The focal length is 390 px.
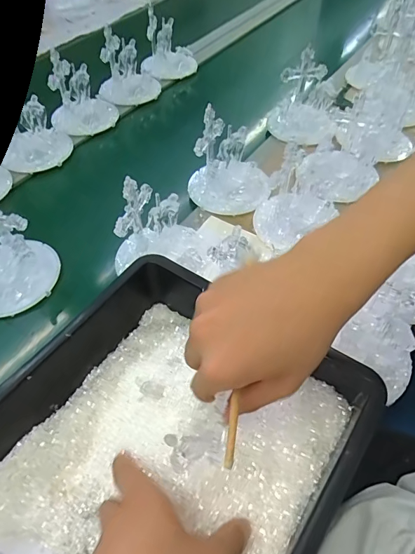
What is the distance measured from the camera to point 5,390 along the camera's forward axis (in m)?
0.334

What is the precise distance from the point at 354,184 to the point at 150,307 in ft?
1.261

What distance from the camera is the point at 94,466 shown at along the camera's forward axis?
35.3cm

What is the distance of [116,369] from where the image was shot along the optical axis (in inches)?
15.73

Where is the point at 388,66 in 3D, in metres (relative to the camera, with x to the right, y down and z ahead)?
(0.364, -0.423, 0.789)

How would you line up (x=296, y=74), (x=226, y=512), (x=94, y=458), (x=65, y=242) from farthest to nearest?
(x=65, y=242) > (x=296, y=74) > (x=94, y=458) > (x=226, y=512)

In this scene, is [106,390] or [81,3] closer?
[106,390]

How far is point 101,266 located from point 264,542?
75.4cm

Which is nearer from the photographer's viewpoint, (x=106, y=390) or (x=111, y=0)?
(x=106, y=390)

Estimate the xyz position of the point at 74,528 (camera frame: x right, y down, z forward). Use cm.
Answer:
(-11.3, 21.3, 33.2)

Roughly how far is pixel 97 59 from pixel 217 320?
2.438 feet

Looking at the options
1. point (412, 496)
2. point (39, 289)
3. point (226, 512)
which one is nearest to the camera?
point (226, 512)

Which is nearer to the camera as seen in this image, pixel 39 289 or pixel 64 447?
pixel 64 447

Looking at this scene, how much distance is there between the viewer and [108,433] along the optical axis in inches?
14.23

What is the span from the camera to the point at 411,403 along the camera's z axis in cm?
119.2

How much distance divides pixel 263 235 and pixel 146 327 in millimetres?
224

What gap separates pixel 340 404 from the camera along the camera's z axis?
14.08 inches

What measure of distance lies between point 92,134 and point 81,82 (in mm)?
105

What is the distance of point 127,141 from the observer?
89.7cm

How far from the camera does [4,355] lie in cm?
90.5

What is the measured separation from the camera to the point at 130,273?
42.0 centimetres

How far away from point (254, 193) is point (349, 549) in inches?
18.23

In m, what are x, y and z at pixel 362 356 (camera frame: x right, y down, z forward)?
(0.170, 0.087, 0.427)
